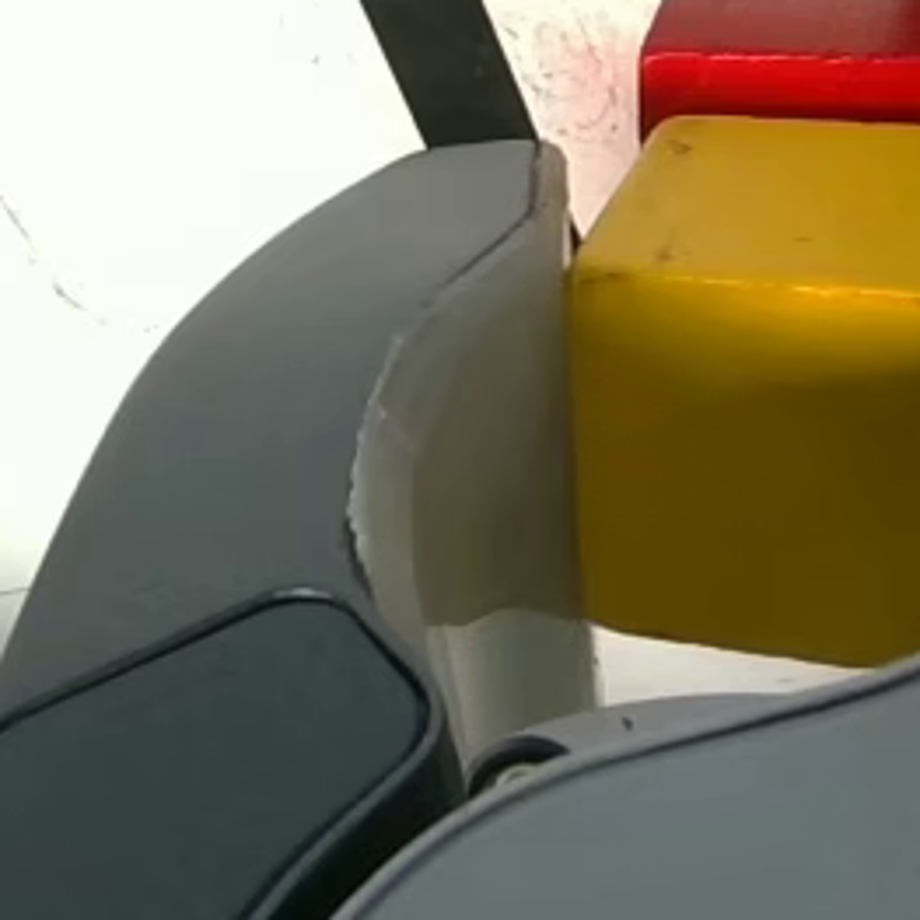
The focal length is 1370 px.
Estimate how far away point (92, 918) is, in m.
0.06
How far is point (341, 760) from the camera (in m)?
0.07
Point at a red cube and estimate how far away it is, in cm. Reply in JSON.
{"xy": [771, 36], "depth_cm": 16.1}
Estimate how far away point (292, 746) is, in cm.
6.7
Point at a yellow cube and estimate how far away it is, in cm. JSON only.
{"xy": [802, 299], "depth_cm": 11.5}
